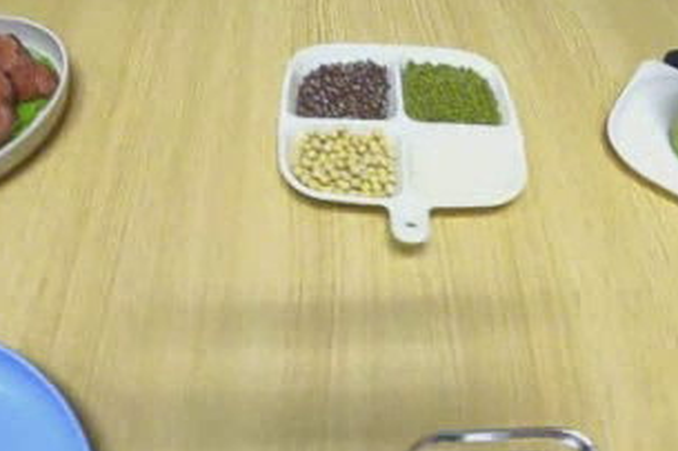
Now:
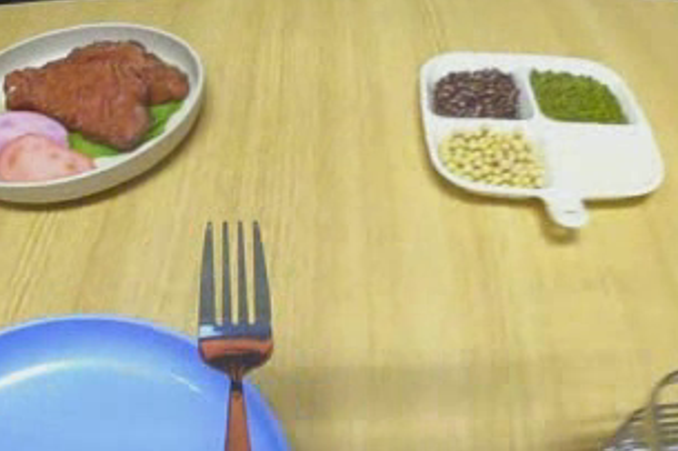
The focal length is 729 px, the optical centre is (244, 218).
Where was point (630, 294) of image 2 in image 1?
[472, 312]
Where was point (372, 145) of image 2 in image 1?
[228, 146]
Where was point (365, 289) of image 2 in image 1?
[198, 301]
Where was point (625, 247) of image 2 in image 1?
[477, 260]
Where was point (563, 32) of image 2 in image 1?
[453, 18]
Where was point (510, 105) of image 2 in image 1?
[375, 102]
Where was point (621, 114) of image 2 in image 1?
[494, 113]
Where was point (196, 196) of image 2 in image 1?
[52, 199]
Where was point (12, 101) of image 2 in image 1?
out of view
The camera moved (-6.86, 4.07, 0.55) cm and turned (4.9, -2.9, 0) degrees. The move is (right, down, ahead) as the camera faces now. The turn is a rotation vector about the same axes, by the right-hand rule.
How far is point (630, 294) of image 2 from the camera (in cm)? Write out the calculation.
In image 1: (472, 312)
Lens distortion: too large to triangulate
Depth by eye ≈ 35.0 cm
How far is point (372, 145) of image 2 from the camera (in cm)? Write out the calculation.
In image 1: (228, 146)
Lens distortion: too large to triangulate
Depth by eye ≈ 47.0 cm
